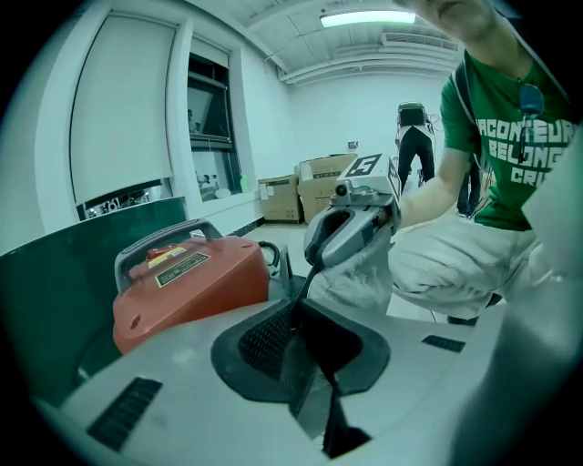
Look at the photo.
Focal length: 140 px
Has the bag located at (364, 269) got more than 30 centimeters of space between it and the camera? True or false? False.
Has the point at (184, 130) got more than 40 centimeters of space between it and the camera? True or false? True.
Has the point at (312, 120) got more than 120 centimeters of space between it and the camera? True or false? True.
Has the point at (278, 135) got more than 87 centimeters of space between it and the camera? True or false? True.
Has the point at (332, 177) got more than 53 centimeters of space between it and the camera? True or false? True.
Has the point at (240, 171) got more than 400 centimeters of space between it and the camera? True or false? False.
